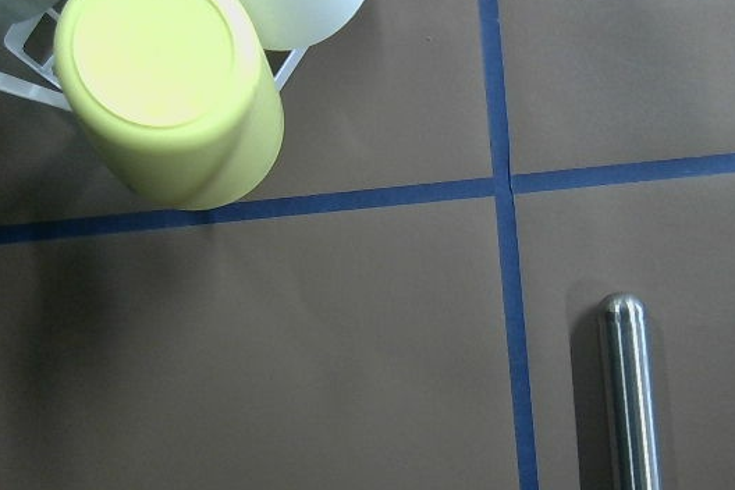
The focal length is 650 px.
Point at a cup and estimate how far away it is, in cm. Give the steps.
Pixel: (163, 70)
Edge pixels: (85, 129), (257, 37)
Size in pixels = sqrt((257 - 85)**2 + (129 - 37)**2) = 195 px
Actual size ~ 5.6 cm
Distance = focal length * actual size / size in pixels = 650 * 5.6 / 195 = 18.7 cm
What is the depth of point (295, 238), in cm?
34.1
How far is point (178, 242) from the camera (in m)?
0.344
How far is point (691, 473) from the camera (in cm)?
33.5
